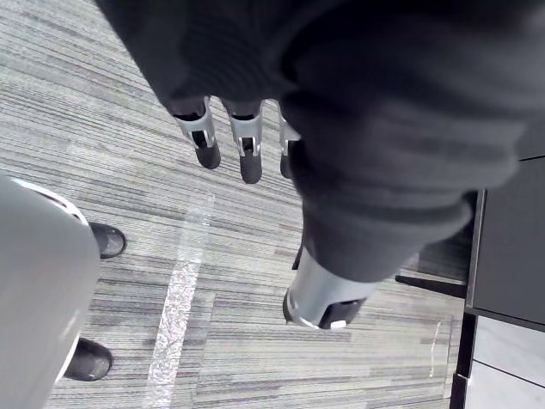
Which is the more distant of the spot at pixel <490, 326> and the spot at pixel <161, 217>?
the spot at pixel <490, 326>

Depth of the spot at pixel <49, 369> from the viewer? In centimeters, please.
~15.2 centimeters

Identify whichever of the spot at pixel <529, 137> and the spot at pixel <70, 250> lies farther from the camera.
the spot at pixel <529, 137>

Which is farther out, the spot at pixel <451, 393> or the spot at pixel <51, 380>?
the spot at pixel <451, 393>

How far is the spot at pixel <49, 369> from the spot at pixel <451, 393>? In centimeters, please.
~134.6 centimeters

